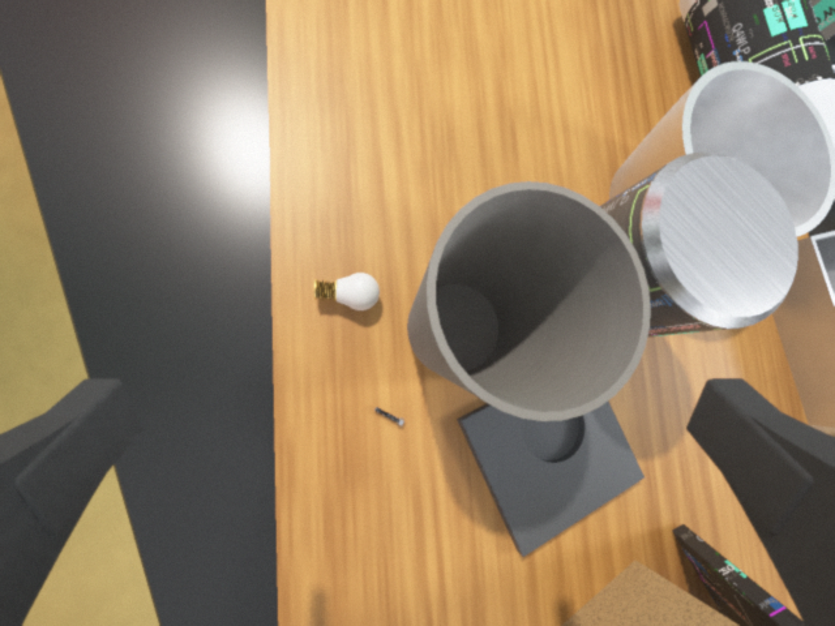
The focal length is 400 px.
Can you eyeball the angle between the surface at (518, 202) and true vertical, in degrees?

7 deg

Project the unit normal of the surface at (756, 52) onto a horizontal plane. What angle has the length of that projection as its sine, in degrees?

57 deg

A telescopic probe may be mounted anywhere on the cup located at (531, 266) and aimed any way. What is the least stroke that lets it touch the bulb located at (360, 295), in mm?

19 mm

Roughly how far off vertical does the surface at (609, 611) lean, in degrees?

0 deg

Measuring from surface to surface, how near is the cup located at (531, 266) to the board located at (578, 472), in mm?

18 mm

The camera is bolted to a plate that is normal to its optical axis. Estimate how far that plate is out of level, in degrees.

14 deg

